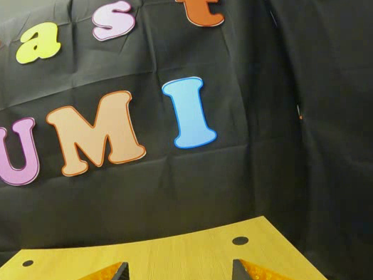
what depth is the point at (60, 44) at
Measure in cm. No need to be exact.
95
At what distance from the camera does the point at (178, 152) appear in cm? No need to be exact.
99
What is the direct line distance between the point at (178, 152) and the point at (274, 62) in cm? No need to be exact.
68
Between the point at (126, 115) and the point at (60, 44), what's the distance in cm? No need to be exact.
57
